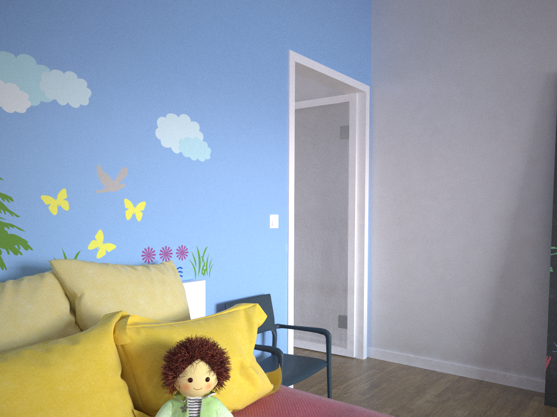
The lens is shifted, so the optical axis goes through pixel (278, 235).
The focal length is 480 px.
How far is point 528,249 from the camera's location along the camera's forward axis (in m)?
3.10

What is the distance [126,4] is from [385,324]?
2806mm

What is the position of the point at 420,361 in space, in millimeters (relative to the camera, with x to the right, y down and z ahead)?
(1052, 936, 3562)

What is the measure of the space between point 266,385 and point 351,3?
2.91m

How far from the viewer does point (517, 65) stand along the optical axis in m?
3.11

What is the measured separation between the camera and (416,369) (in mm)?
3524

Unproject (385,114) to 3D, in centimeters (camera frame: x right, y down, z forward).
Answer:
(82, -93, 369)

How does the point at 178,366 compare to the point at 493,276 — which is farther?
the point at 493,276

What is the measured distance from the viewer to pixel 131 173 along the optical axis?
208cm

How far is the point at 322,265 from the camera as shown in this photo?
3930 mm

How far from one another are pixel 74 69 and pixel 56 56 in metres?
0.08

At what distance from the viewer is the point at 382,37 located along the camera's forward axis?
12.1 ft

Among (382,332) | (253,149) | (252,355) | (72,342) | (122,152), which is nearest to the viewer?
(72,342)

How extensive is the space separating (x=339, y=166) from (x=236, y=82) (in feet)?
4.79

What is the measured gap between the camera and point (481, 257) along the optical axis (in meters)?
3.29

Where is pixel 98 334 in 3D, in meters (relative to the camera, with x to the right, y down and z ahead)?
(-0.50, 0.28, 1.33)

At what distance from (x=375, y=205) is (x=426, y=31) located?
1313 mm

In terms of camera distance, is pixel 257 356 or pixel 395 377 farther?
pixel 395 377

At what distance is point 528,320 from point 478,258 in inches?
19.6

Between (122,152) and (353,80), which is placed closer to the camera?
(122,152)

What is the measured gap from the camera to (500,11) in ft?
10.4

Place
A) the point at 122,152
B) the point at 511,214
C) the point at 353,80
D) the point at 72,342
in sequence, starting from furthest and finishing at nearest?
the point at 353,80, the point at 511,214, the point at 122,152, the point at 72,342

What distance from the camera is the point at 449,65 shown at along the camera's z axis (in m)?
3.38
